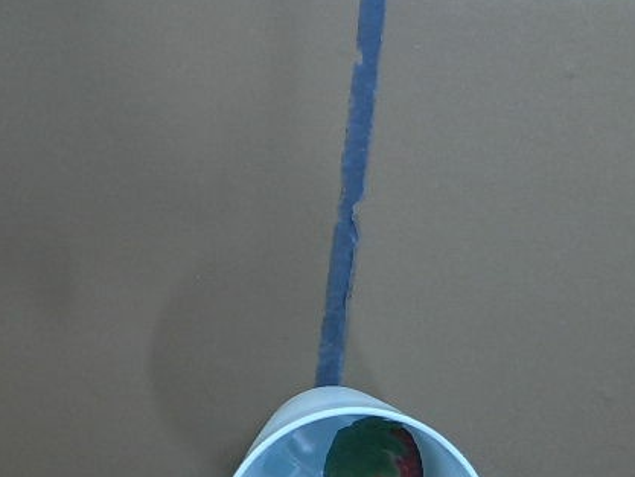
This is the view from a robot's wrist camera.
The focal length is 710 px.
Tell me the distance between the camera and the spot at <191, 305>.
0.269 m.
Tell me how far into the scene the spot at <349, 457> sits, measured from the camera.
0.248 m.
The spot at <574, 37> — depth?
0.277 m.
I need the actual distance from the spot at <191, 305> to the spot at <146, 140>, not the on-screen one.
0.065 m.
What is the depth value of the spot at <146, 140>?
0.269 m.
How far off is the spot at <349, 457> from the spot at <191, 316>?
0.078 m.
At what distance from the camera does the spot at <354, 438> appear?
0.253 m.
